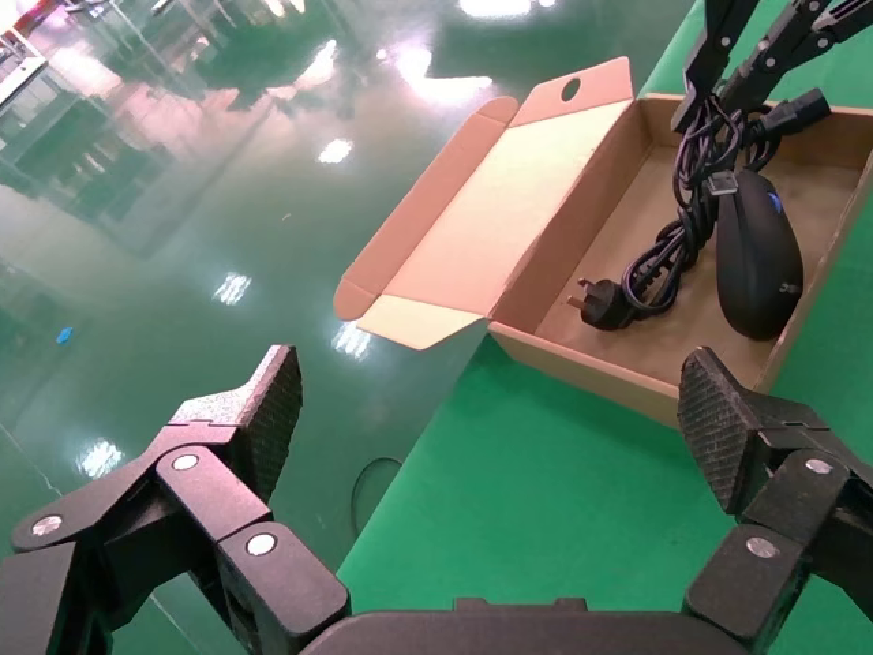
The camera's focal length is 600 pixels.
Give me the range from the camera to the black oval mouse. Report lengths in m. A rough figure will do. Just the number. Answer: 0.34
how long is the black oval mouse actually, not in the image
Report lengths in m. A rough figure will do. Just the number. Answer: 0.10
